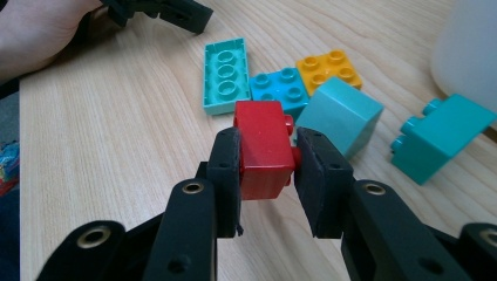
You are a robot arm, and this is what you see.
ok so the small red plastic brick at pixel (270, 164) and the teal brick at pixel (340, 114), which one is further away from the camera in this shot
teal brick
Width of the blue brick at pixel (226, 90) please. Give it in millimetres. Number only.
31
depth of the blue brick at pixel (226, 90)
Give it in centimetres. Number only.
17.6
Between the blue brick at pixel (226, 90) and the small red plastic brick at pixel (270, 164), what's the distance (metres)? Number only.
0.099
